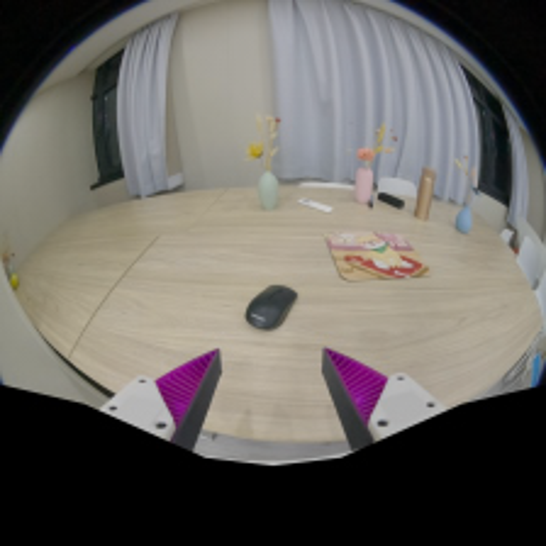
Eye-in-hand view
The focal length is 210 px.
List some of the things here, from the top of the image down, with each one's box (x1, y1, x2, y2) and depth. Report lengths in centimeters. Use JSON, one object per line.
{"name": "yellow flower", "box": [246, 144, 263, 158], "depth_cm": 59.1}
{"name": "brown cylindrical bottle", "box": [414, 168, 436, 219], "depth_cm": 57.6}
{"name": "pink vase", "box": [356, 168, 373, 205], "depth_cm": 70.8}
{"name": "green vase", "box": [258, 171, 278, 210], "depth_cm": 65.9}
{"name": "white chair", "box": [378, 178, 417, 197], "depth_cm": 121.0}
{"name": "colorful mouse pad", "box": [327, 232, 429, 280], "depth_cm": 49.2}
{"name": "black computer mouse", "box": [246, 285, 297, 329], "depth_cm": 33.8}

